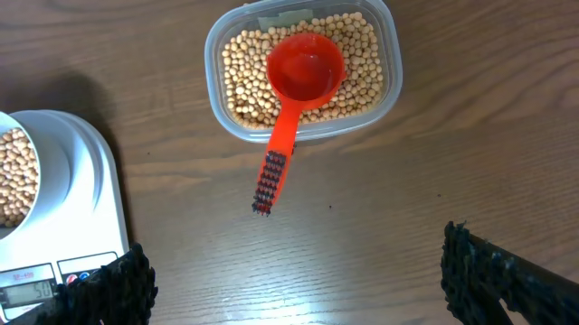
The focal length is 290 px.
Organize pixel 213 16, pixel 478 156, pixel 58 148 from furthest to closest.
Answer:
1. pixel 213 16
2. pixel 478 156
3. pixel 58 148

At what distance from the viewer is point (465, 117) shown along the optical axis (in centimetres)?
30.0

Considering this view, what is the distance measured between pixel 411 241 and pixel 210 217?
0.212 metres

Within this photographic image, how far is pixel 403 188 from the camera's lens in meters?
0.302

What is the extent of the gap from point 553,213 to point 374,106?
221 millimetres

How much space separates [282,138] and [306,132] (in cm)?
2.3

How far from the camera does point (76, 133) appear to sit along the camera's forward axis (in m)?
0.291

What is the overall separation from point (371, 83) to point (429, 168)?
0.115 metres

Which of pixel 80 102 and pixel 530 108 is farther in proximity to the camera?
pixel 80 102

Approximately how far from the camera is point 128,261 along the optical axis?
0.268 feet

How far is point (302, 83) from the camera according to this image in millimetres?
253

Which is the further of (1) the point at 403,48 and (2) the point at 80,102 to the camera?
(2) the point at 80,102

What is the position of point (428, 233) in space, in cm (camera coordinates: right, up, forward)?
(14.5, -7.4, 29.8)

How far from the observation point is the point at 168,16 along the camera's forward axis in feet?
1.076

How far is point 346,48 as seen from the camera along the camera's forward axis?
0.259 m

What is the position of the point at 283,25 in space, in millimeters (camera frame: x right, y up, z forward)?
(-3, 121, 261)

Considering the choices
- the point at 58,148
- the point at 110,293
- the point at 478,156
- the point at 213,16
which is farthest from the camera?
the point at 213,16

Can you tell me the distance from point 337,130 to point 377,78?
0.198 feet

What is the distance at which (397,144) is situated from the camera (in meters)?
0.304

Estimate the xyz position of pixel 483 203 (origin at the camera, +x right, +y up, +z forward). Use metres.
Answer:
(0.200, -0.043, 0.295)

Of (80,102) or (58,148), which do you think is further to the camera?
(80,102)

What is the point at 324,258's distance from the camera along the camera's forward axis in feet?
1.002

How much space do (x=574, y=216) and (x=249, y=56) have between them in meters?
0.352
